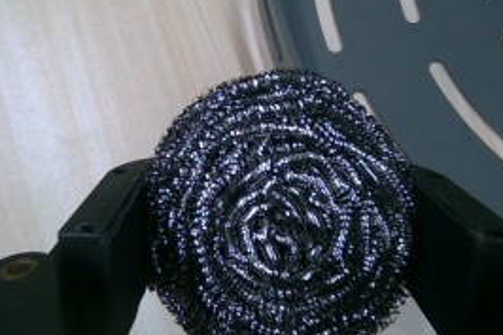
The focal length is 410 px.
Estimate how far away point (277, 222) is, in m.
0.066
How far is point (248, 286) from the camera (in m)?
0.067
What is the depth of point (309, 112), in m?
0.070
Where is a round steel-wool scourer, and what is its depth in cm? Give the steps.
Location: (278, 180)
Opposite edges: (156, 225), (411, 212)
Size in the image = √((411 - 156)² + (225 - 212)²) = 255 px
True size ≈ 4.5 cm
Distance = focal length × true size / size in the image = 410 × 4.5 / 255 = 7.2 cm
